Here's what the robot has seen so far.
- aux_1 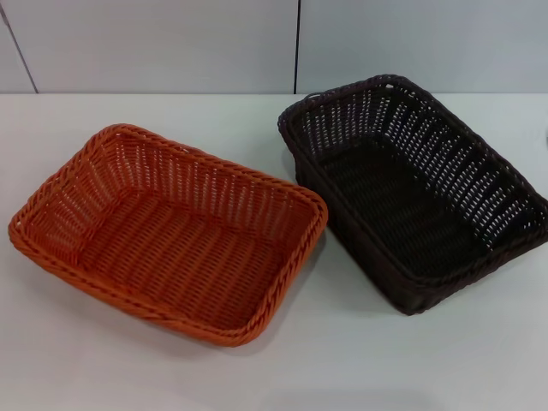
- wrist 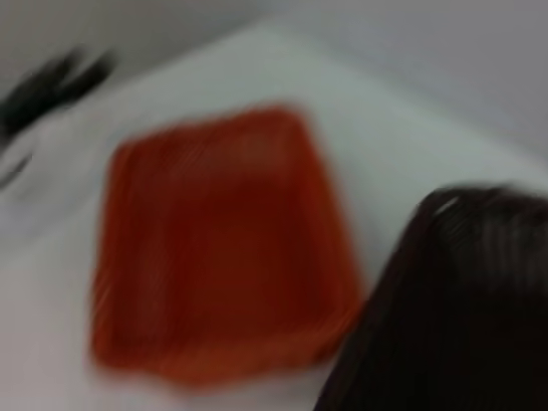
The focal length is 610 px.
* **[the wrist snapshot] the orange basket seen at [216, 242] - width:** 212 millimeters
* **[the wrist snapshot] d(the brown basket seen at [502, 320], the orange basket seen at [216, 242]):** 288 millimeters
